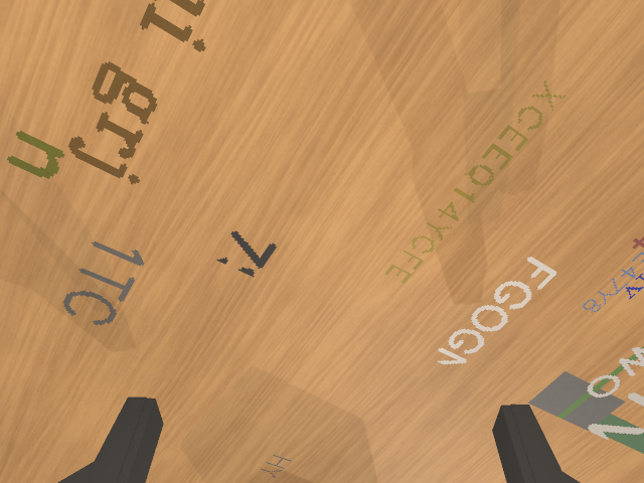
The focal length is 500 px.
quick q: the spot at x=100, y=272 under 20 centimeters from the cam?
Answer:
Yes
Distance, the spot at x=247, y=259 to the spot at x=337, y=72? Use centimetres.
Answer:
5.0
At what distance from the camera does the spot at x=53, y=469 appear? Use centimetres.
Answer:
16.1
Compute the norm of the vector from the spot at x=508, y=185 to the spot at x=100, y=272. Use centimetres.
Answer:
10.1
